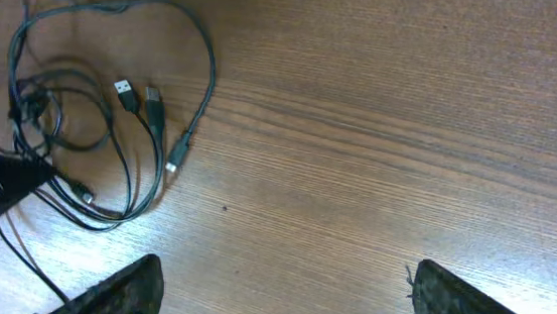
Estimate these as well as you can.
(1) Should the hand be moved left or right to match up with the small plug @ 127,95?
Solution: left
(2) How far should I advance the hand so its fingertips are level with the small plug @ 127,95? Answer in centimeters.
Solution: 22.7 centimeters
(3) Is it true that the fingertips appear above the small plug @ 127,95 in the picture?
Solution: no
